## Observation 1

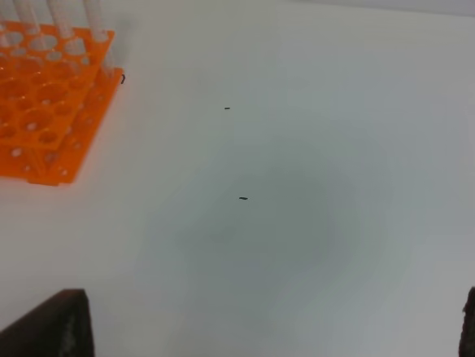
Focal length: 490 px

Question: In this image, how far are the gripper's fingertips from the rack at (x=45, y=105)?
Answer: 409mm.

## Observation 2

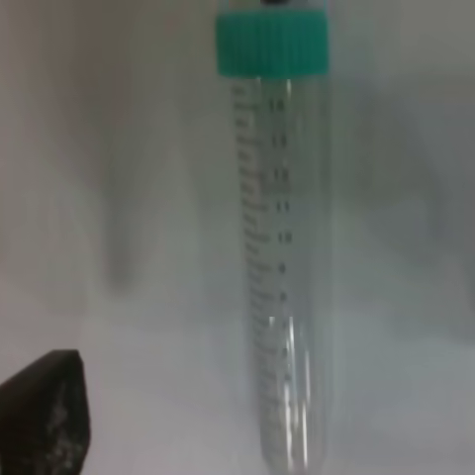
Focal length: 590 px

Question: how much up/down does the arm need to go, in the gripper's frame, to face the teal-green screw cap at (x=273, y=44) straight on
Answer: 64mm up.

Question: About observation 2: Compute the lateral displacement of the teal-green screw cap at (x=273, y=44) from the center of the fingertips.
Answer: 8mm to the left.

